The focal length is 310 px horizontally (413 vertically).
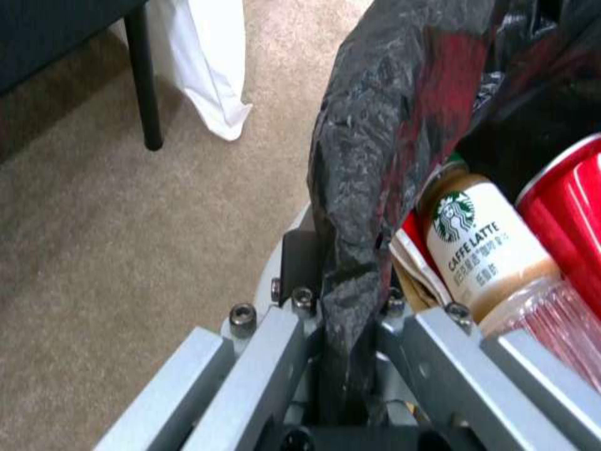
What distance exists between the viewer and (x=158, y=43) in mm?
401

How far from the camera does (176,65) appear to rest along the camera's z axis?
1.338 feet

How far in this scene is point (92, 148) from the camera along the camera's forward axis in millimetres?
427

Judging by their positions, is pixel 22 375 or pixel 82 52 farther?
pixel 82 52

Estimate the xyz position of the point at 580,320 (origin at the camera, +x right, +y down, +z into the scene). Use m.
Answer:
(0.128, 0.033, 0.138)

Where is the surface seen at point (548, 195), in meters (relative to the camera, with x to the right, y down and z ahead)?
(0.132, -0.011, 0.161)

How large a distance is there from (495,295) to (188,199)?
38.8cm

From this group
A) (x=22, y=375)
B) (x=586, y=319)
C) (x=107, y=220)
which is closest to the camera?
(x=586, y=319)

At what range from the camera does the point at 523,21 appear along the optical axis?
0.133 m

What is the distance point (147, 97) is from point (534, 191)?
0.415 meters

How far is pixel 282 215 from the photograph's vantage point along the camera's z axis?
1.535 feet

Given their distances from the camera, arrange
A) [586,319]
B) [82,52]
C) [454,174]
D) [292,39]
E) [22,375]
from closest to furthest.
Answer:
[586,319] < [454,174] < [22,375] < [82,52] < [292,39]

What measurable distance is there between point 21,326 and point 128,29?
0.271m

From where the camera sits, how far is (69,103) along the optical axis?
442mm

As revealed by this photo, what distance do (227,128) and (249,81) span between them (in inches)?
4.81

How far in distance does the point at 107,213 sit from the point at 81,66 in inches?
7.96

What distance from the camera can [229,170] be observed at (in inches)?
18.62

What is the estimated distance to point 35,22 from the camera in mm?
227

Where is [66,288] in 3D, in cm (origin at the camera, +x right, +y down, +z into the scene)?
(-27.4, 5.7, 35.8)

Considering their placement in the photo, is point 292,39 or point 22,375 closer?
point 22,375

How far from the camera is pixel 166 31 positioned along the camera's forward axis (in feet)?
1.231

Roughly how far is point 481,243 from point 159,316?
348mm

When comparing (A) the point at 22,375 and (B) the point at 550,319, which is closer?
(B) the point at 550,319
